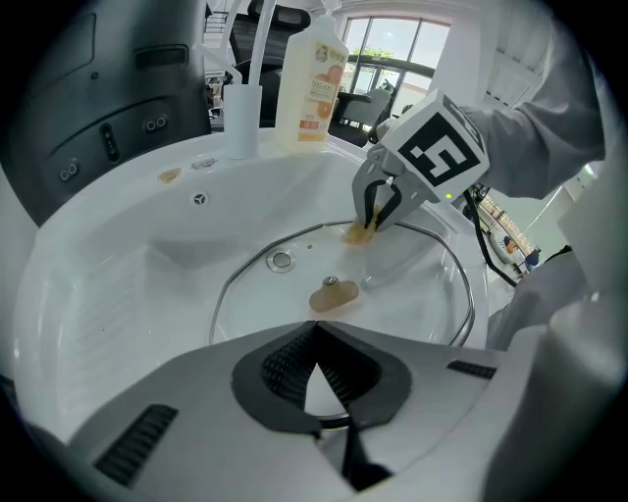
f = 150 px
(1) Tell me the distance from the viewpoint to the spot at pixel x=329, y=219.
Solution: 0.336 m.
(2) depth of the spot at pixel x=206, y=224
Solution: The spot at pixel x=206, y=224 sits about 0.207 m away.
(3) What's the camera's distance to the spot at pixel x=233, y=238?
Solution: Somewhere near 0.257 m.
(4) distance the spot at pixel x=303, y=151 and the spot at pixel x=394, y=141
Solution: I get 0.213 m.
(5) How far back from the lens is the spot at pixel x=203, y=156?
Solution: Roughly 0.190 m from the viewpoint.
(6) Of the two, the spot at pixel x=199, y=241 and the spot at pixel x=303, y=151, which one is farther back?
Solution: I'd go with the spot at pixel x=303, y=151.
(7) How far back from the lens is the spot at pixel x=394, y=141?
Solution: Somewhere near 0.103 m.
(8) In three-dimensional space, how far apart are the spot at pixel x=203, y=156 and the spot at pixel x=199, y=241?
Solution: That's roughly 0.147 m.
